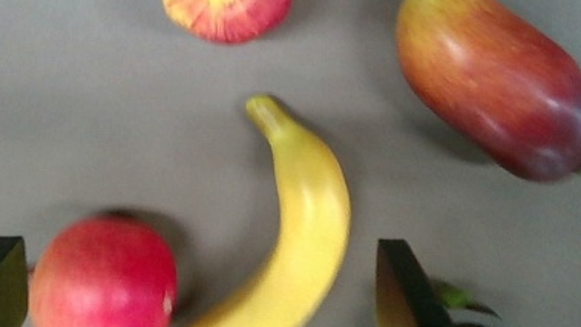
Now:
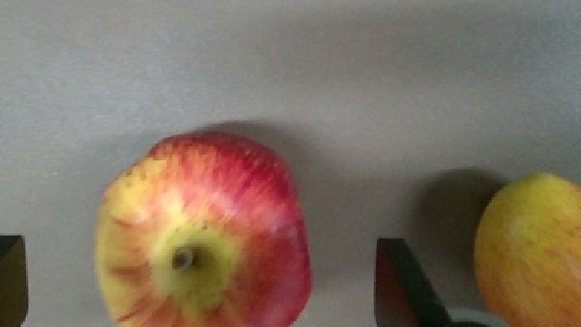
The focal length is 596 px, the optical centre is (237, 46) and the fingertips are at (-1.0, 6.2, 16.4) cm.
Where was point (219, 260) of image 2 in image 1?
out of view
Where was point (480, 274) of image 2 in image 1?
[398, 27]
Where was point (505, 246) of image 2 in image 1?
[415, 8]
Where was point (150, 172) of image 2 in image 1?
out of view
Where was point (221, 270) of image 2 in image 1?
out of view
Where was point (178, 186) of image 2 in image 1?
out of view
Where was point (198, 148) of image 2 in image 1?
out of view
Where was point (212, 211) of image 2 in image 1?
out of view
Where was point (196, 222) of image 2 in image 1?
out of view
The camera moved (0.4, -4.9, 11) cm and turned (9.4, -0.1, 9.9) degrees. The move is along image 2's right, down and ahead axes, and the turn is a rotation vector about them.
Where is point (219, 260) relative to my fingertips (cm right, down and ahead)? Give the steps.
Same point in image 1: out of view, so can't triangulate
Depth: about 17.4 cm
Right of the camera = (x - centre x) * depth / focal length = (219 - 237) * 17.4 / 596 = -0.5 cm
Down from the camera = (y - centre y) * depth / focal length = (260 - 46) * 17.4 / 596 = 6.2 cm
Offset = (right, down, depth) - fingertips = (-0.5, 6.2, 17.4) - (-1.0, 6.2, 16.4) = (0.5, 0.0, 1.0) cm
Between the fingers? maybe
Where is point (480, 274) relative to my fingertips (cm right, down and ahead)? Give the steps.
Same point in image 1: (398, 27)
Lens distortion: small
Corrected for the turn = (398, 27) rotated by (-9.4, 0.1, -9.9) degrees = (403, 97)
Parallax in y = 97 - 274 = -177 px
Pixels from centre = 97 - 46 = 51 px
Depth = (focal length * move down - pixels from centre * move ahead) / parallax = (596 * (-4.9) - 51 * 11) / (-177) = (-2920.4 - 561) / (-177) = -3481.4 / (-177) = 19.7 cm
Right of the camera = (x - centre x) * depth / focal length = (480 - 237) * 19.7 / 596 = 8.0 cm
Down from the camera = (y - centre y) * depth / focal length = (274 - 46) * 19.7 / 596 = 7.5 cm
Offset = (right, down, depth) - fingertips = (8.0, 7.5, 19.7) - (-1.0, 6.2, 16.4) = (9.0, 1.3, 3.3) cm
Between the fingers? no
